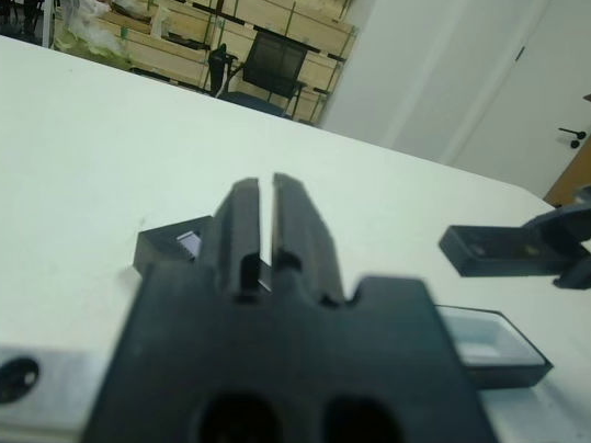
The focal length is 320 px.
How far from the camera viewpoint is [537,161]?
2416mm

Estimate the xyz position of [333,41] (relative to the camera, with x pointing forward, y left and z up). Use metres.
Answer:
(2.692, -0.319, 1.507)

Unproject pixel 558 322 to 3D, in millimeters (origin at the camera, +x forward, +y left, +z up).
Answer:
(335, -252, -97)

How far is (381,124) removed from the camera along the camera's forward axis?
9.535ft

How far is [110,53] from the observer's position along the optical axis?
1957 mm

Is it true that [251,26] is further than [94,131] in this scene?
Yes

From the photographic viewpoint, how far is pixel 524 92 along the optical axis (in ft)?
8.530

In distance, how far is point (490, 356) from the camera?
8.66 inches

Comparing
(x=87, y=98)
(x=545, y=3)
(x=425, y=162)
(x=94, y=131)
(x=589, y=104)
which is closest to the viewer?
(x=94, y=131)

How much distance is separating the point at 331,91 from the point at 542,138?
159.0cm

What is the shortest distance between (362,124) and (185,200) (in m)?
2.832

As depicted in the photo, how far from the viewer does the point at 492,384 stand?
21.9 centimetres

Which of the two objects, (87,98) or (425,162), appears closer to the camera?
(87,98)

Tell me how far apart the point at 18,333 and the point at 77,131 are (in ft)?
0.826

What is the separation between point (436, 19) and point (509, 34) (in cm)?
61.4

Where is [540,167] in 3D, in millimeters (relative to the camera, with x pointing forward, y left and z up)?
(2391, -1688, 380)

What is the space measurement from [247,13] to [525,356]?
2.909 m

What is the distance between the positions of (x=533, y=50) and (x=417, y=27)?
90.5 centimetres

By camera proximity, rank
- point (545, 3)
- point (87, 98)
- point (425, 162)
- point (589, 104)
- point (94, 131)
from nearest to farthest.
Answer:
point (94, 131), point (87, 98), point (425, 162), point (589, 104), point (545, 3)

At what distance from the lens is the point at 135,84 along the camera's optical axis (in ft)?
1.715

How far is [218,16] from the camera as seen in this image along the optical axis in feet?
8.148

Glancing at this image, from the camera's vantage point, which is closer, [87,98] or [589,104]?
[87,98]

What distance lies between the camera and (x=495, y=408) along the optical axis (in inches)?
8.20
